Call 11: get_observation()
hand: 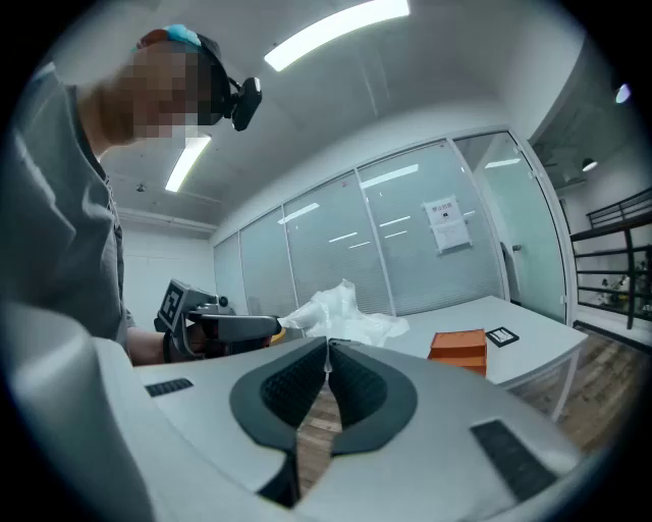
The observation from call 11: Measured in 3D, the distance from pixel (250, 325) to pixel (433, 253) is 1.5m.
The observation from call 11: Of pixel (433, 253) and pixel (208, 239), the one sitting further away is pixel (208, 239).
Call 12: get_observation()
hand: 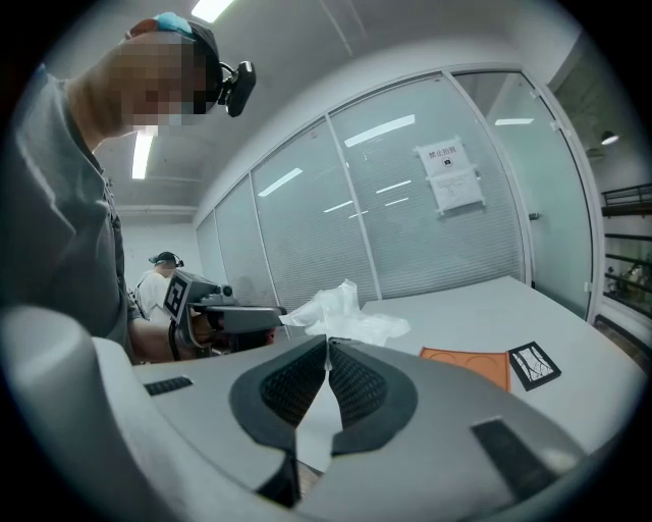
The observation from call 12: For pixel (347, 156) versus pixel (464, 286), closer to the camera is pixel (464, 286).
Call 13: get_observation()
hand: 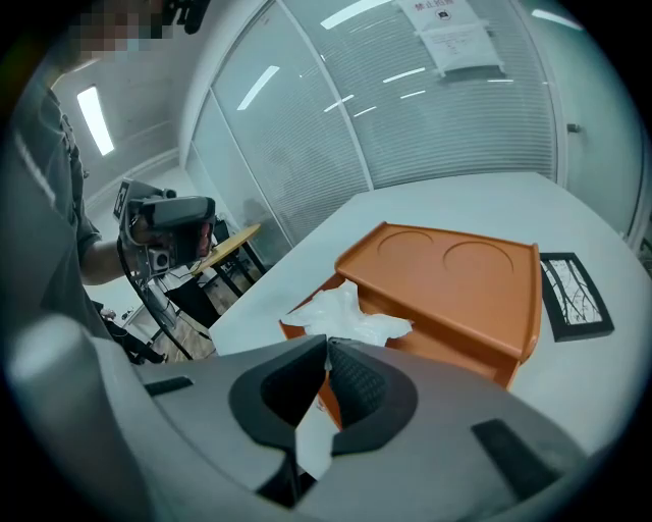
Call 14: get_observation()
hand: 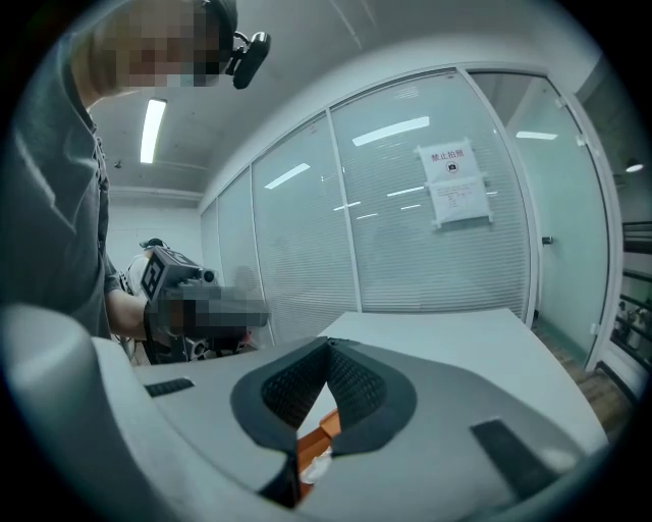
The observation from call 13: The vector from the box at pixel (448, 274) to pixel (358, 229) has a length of 0.4m.
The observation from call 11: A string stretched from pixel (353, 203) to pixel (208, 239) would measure 3.4m.
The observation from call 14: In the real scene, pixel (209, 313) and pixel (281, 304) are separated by 1.4m, point to point.
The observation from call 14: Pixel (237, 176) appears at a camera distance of 1.8m.
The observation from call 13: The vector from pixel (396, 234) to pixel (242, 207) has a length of 2.1m.
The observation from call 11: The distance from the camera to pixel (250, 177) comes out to 2.5m.
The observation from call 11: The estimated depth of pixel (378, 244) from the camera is 1.5m.
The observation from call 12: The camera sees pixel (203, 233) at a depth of 2.5m.
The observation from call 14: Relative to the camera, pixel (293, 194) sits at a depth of 1.3m.
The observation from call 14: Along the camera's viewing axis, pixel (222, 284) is 2.3m out.
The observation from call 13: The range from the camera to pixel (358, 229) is 0.5m.
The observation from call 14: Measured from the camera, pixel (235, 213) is 1.8m away.
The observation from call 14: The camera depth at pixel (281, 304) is 1.5m.
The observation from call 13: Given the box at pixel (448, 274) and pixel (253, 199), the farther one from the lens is pixel (253, 199).
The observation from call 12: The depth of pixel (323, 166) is 1.2m.
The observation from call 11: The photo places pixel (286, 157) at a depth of 2.1m.
